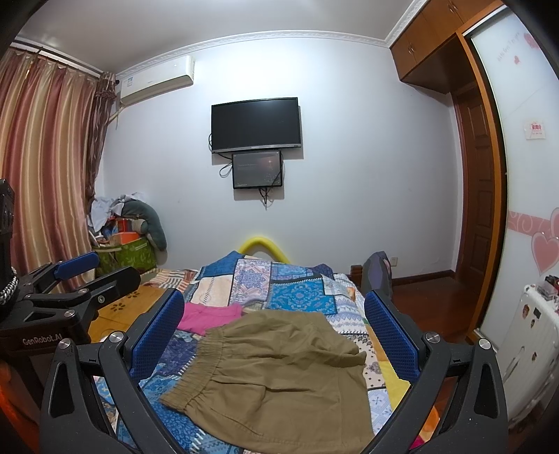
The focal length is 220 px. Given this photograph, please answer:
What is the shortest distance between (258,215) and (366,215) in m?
0.93

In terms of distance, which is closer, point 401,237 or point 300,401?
point 300,401

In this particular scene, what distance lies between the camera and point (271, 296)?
33.11 inches

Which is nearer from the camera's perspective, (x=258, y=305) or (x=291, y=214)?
(x=258, y=305)

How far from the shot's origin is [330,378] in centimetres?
36.2

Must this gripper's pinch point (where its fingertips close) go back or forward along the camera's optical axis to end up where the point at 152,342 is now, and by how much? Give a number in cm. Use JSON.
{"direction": "back", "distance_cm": 5.3}

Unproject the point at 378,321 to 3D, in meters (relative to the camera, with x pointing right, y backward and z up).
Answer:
(0.056, -0.098, -0.047)

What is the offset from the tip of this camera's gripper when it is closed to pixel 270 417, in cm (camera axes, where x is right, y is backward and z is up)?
(-0.5, -12.2, -26.1)

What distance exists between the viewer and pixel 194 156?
5.656 feet

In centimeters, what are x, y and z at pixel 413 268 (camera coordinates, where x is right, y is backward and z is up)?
(140.9, -182.4, -36.5)

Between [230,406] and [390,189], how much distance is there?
75.72 inches

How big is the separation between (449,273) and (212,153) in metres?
2.74

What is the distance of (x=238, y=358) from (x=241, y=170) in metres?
1.47

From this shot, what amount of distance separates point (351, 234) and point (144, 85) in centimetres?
245.6

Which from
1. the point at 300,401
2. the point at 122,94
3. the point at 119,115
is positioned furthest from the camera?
the point at 119,115

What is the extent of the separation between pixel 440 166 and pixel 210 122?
2.21 metres

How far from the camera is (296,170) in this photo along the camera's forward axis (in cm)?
170.1

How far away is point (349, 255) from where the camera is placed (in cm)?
181.8

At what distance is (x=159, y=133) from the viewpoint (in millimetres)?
1696

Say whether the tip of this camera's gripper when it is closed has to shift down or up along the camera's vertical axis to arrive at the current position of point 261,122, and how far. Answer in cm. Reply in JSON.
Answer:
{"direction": "up", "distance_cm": 91.9}

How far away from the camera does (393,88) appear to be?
4.876 ft

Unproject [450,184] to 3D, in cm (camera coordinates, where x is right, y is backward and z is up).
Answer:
(183.9, -163.1, 49.3)

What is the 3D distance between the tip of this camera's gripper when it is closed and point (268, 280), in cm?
83.3

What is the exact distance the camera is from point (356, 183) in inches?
66.72

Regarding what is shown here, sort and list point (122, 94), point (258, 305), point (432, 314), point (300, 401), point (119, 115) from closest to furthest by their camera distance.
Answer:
point (300, 401) → point (258, 305) → point (432, 314) → point (122, 94) → point (119, 115)

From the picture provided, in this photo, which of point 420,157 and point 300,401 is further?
point 420,157

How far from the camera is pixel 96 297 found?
89mm
